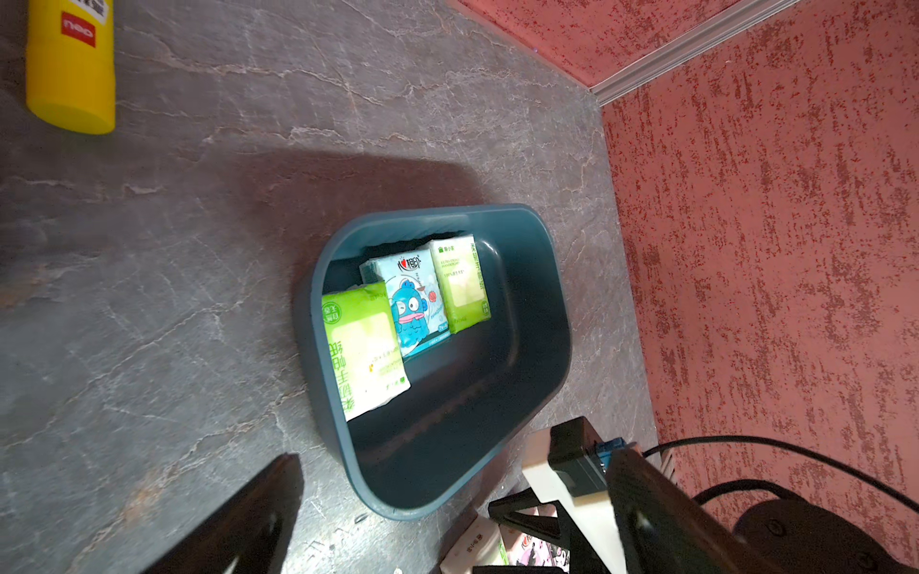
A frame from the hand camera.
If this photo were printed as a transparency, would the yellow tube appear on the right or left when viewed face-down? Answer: right
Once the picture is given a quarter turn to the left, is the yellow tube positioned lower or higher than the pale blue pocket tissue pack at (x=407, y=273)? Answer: lower
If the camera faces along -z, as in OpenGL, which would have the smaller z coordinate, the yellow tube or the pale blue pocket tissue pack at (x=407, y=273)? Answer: the pale blue pocket tissue pack
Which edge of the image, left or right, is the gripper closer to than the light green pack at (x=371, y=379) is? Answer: right
